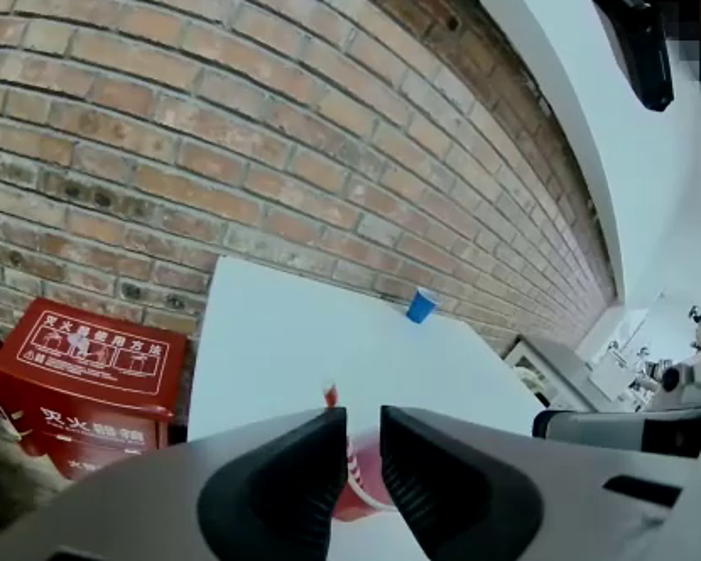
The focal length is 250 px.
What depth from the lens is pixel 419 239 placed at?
2.140 ft

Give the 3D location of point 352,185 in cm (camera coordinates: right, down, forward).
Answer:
(0.3, -20.0, 51.5)

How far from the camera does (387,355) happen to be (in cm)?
47.6

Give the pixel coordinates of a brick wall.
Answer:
(129, 108)

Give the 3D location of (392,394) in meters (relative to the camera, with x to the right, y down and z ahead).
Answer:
(0.066, 0.183, 0.384)

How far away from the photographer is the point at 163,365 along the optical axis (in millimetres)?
452

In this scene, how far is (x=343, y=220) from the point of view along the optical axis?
552 mm

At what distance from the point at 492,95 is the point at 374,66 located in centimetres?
32.1

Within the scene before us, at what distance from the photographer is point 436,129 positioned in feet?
1.657

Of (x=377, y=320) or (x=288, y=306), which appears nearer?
(x=288, y=306)

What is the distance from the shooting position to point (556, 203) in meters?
0.787

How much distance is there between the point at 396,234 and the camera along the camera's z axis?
61.9cm

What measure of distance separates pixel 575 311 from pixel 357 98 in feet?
6.794

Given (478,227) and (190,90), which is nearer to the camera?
(190,90)

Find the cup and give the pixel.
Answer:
[362, 480]

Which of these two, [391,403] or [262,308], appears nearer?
[391,403]

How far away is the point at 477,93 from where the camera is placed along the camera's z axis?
1.585 ft

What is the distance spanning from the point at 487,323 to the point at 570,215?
0.599 metres

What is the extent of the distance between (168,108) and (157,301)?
388mm
